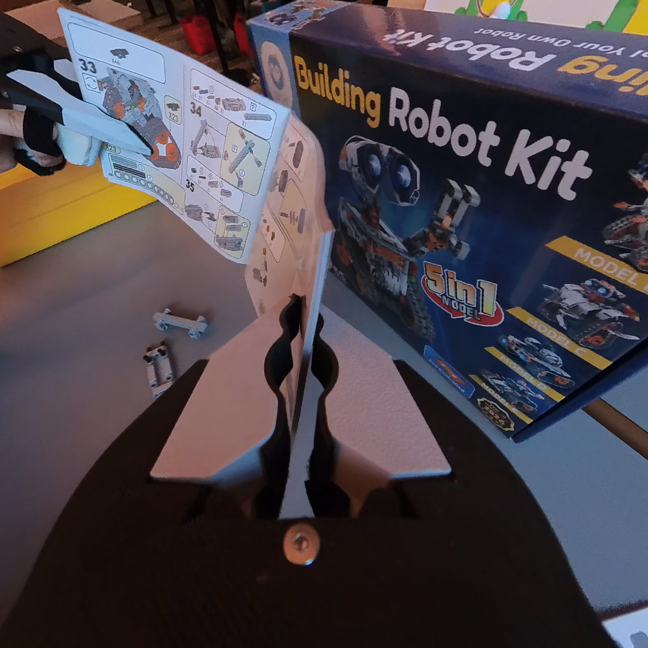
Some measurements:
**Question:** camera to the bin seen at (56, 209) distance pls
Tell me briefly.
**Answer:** 444 mm, roughly.

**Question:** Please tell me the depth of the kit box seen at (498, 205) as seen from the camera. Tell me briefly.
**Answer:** About 149 mm from the camera.

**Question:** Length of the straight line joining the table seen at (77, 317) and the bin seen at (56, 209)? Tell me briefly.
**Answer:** I get 194 mm.

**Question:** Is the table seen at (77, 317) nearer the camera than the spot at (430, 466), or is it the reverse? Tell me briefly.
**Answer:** The spot at (430, 466) is in front.

